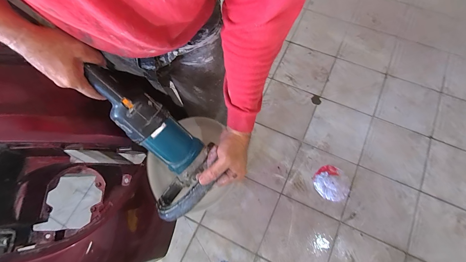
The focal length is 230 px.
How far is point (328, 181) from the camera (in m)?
1.122
